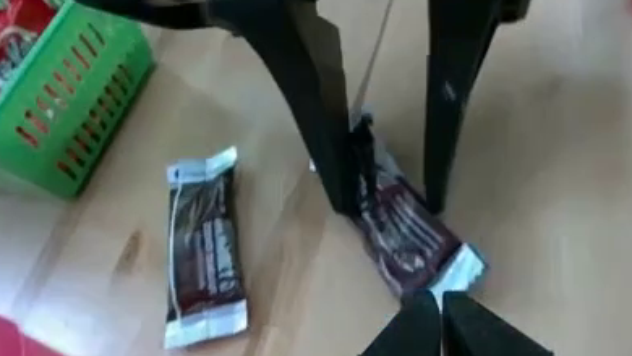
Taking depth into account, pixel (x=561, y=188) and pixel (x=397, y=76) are 8.7 centimetres apart.
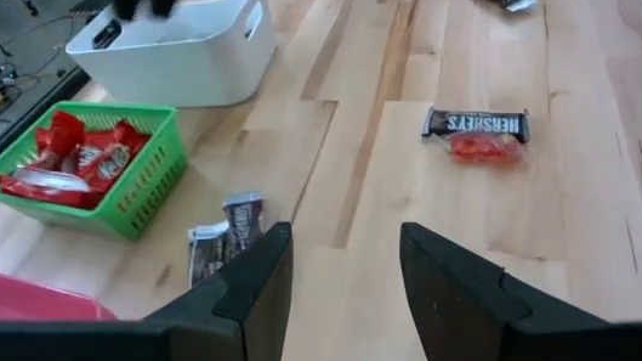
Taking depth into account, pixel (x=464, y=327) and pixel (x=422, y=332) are 2.1 centimetres apart.
